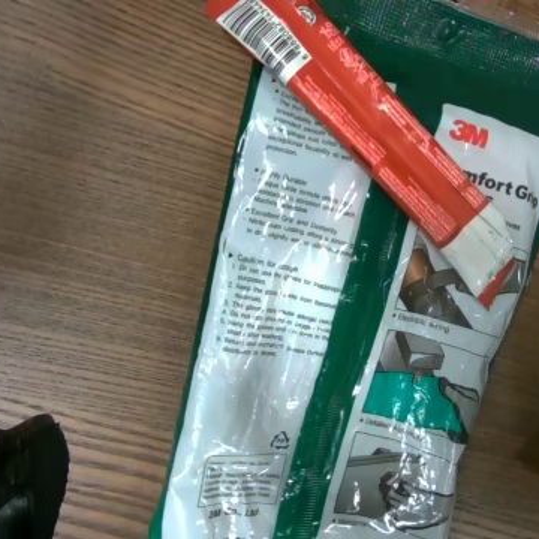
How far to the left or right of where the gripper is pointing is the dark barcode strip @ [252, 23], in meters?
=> Something like 0.031 meters left.
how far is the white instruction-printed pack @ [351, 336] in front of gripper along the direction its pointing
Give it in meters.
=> Looks like 0.097 meters.
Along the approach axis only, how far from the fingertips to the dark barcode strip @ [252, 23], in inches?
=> 4.7 inches more.
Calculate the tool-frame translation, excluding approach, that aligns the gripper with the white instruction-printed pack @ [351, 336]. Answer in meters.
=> It's 0.005 meters right and 0.040 meters down.
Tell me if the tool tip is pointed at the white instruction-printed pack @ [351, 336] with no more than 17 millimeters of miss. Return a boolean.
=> False
